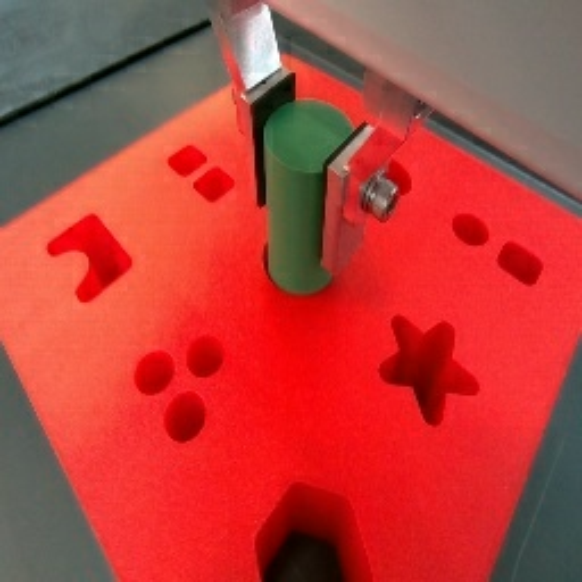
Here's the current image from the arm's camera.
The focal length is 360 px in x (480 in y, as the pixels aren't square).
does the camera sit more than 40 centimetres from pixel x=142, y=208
no
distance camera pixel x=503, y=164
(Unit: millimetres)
approx. 287 millimetres
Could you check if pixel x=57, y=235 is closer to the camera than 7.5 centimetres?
no
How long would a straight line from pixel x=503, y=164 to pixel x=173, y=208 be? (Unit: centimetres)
approx. 26 centimetres
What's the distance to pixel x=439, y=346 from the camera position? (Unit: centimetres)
approx. 15 centimetres
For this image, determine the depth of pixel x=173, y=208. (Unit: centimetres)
approx. 18 centimetres
